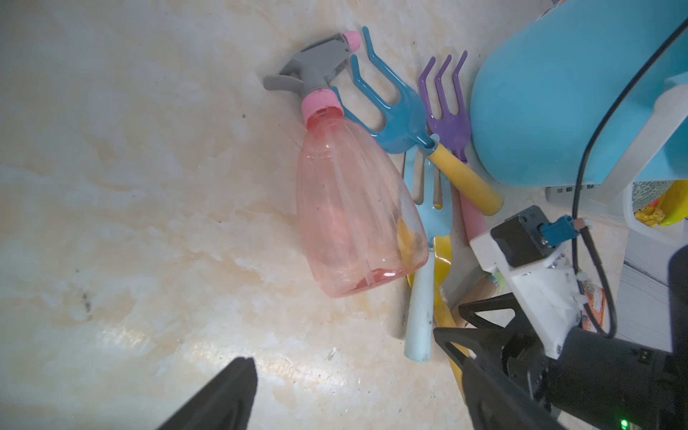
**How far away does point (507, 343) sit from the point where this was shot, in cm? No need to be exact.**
17 cm

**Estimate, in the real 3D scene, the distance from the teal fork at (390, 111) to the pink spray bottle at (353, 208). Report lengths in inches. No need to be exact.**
5 in

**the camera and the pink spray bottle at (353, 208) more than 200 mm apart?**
No

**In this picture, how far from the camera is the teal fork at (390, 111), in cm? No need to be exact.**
23 cm

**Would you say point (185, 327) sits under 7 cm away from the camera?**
No

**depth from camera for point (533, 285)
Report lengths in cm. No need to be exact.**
16 cm

